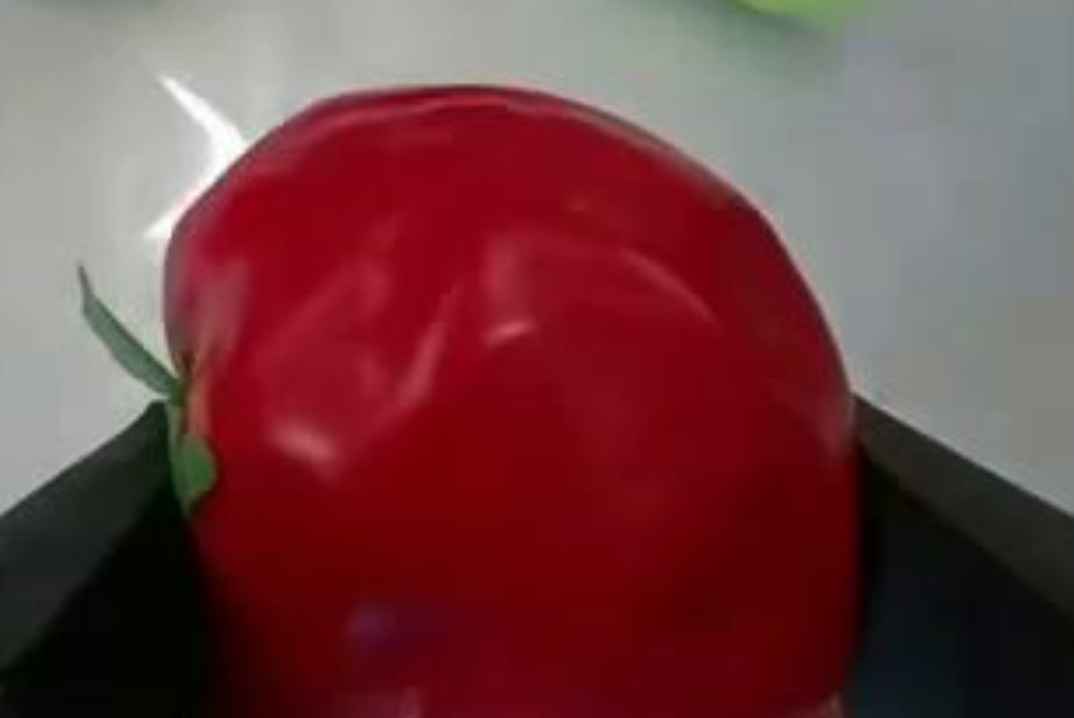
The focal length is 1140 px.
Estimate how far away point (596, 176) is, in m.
0.086
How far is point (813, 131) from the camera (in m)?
0.323
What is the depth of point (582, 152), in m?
0.088
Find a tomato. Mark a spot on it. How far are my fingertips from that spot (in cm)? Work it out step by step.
Where the fingertips would meet: pixel (507, 459), depth: about 11.0 cm
Tomato: pixel (516, 380), depth: about 7.6 cm
Forward = object depth - fingertip depth = 7.6 - 11.0 = -3.4 cm
Right of the fingertips: about -0.3 cm
Down from the fingertips: about -1.1 cm
Straight-line distance = sqrt(forward^2 + right^2 + down^2) = sqrt((-3.4)^2 + (-0.3)^2 + (-1.1)^2) = 3.6 cm
